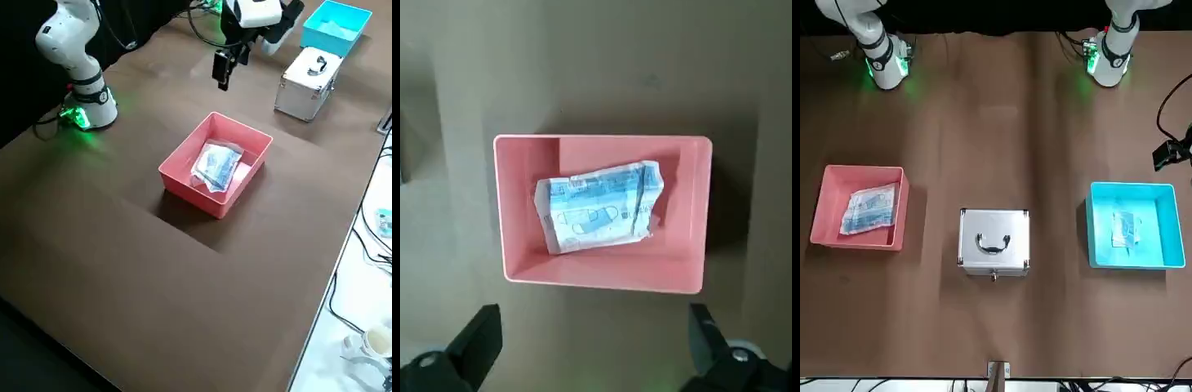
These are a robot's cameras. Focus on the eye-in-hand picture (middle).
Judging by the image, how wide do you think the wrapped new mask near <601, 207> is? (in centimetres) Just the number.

14.1

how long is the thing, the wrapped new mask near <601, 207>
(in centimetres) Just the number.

21.7

